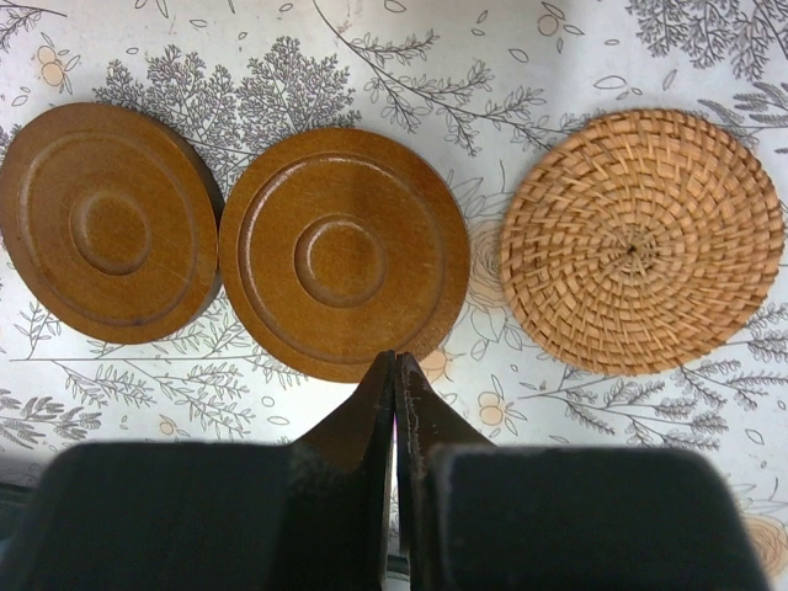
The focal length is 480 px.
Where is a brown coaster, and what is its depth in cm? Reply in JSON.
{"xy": [342, 239], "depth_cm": 20.5}
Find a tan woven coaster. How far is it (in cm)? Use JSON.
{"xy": [642, 240], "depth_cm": 18.9}
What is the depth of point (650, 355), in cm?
20.1
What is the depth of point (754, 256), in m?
0.184
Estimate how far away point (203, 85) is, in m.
0.202
